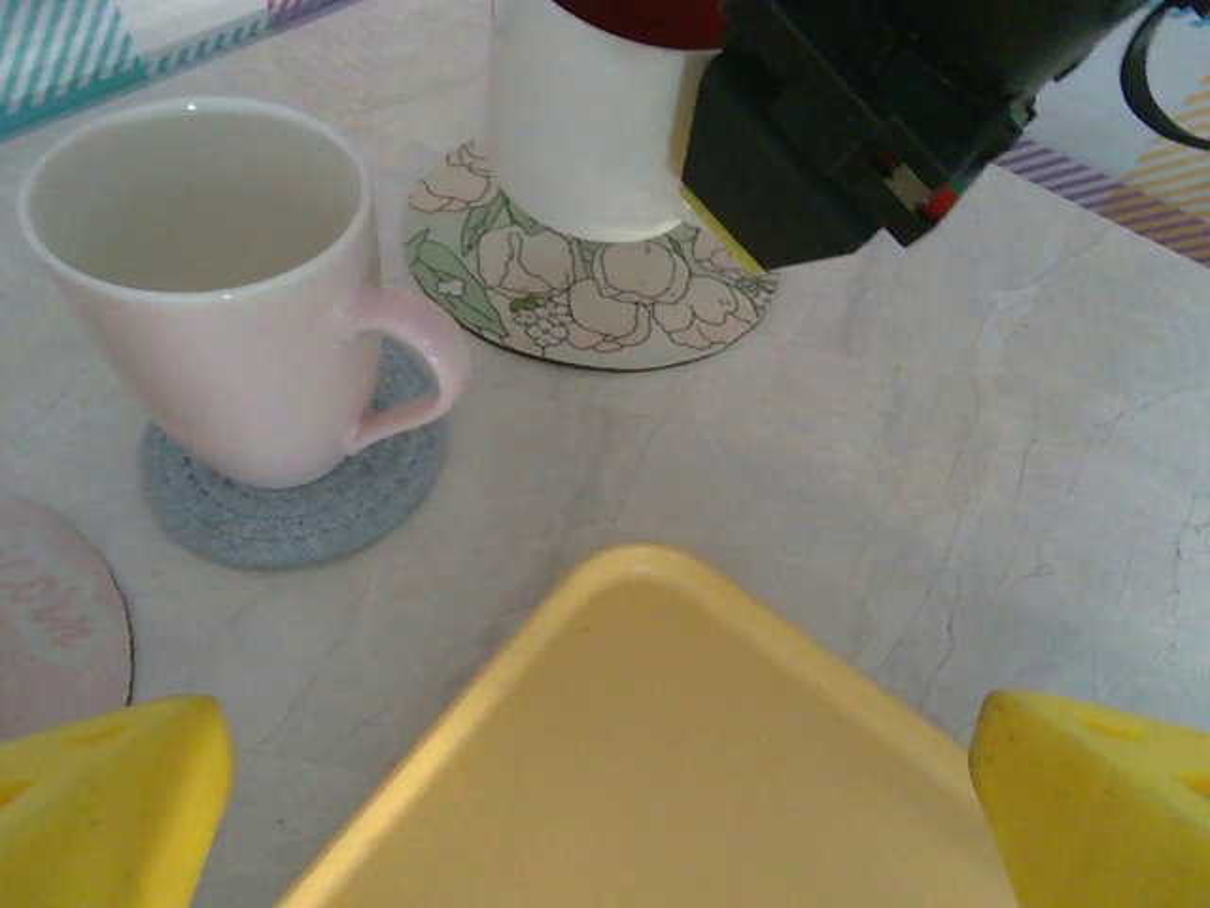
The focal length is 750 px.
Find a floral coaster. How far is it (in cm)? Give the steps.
Pixel: (666, 301)
Endpoints: (411, 217), (737, 338)
Size in pixels = √((737 - 411)² + (338 - 217)²) = 348 px
Actual size ≈ 16.1 cm
Distance from the camera = focal length · actual size / size in pixels = 750 · 16.1 / 348 = 34.7 cm
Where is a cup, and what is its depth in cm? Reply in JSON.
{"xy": [203, 227], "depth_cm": 22.0}
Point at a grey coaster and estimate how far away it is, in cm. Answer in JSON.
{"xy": [233, 524], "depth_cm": 24.6}
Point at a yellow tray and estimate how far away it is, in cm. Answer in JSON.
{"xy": [662, 748], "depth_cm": 22.4}
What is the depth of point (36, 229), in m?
0.173
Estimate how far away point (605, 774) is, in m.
0.218
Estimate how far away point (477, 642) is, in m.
0.239
